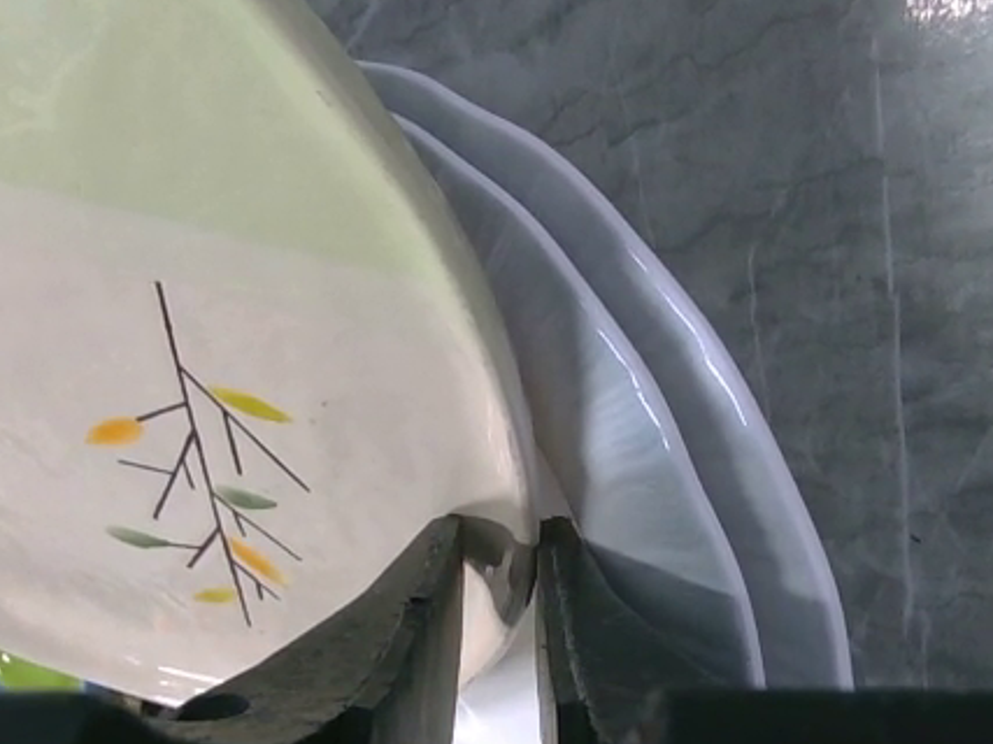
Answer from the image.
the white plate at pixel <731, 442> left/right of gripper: Right
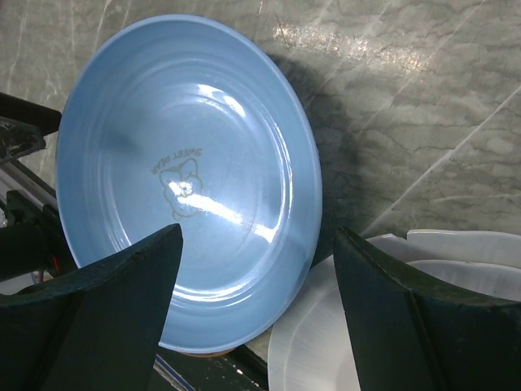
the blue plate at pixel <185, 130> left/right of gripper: Left
